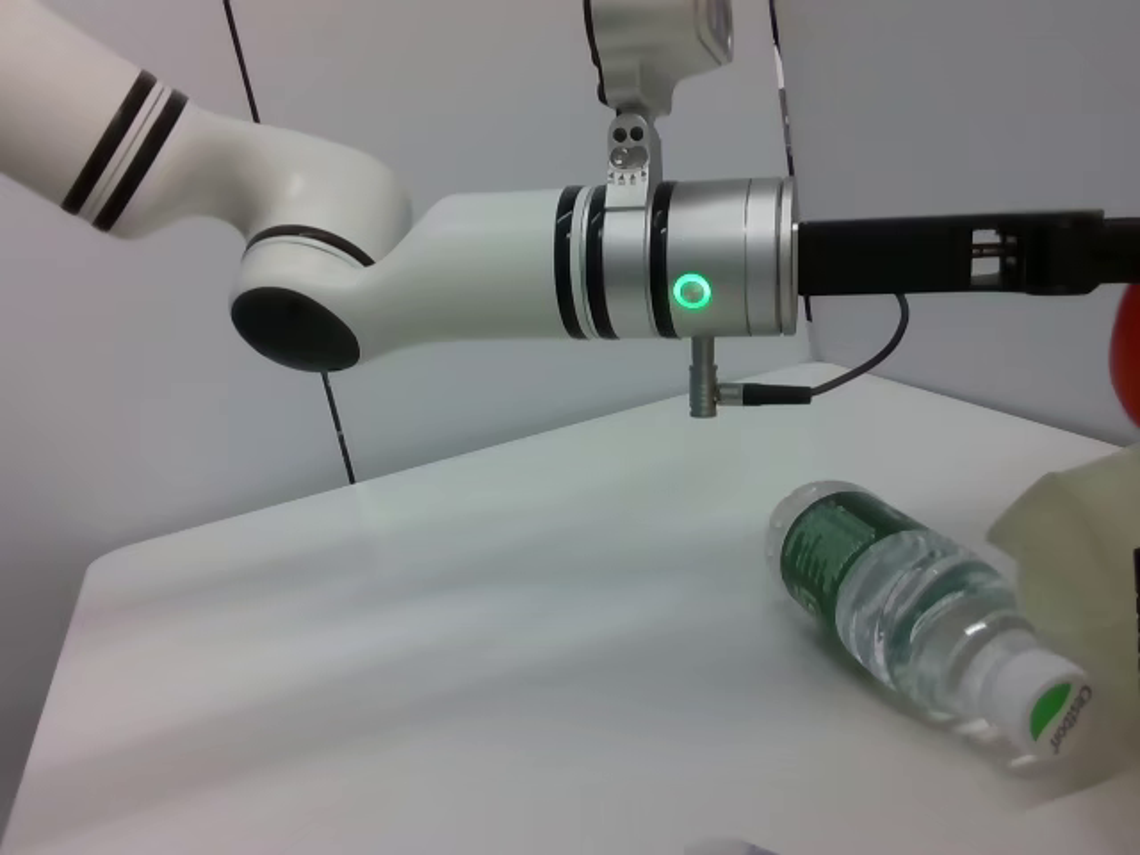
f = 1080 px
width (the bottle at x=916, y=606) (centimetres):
5.9
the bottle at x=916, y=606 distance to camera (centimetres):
39.1
